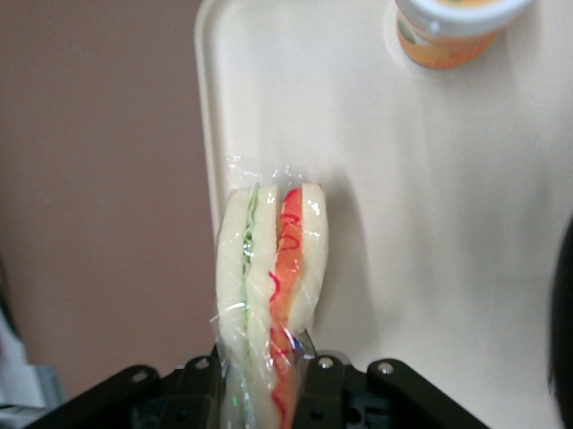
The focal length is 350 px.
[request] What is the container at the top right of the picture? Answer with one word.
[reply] Cup
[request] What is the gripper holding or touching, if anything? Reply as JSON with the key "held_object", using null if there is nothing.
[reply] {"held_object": "wrapped sandwich"}
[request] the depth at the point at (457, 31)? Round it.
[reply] 5 inches.
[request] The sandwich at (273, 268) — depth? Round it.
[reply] 5 inches.
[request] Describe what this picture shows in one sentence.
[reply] A black gripper is at a plastic-wrapped sandwich on the edge of a pale tray, with an orange and white cup at the far side and a brownish surface to the left.
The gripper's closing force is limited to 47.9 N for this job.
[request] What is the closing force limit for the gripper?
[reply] The gripper's closing force is limited to 47.9 N.
